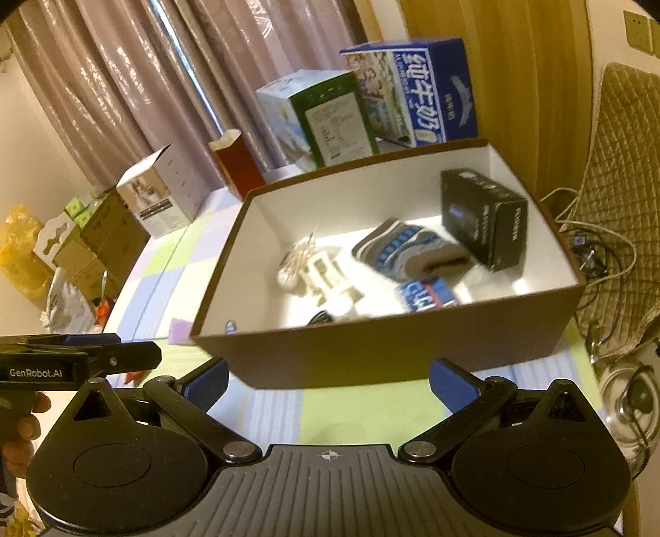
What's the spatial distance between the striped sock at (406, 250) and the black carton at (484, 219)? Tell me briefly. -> 10.1 cm or so.
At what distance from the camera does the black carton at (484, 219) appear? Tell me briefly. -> 28.7 cm or so.
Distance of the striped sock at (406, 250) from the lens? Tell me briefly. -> Somewhere near 35.3 cm.
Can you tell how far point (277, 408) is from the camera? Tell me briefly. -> It's about 32.5 cm away.
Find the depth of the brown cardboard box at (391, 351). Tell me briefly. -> The depth is 24.9 cm.
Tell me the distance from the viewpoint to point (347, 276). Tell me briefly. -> Estimated at 41.5 cm.
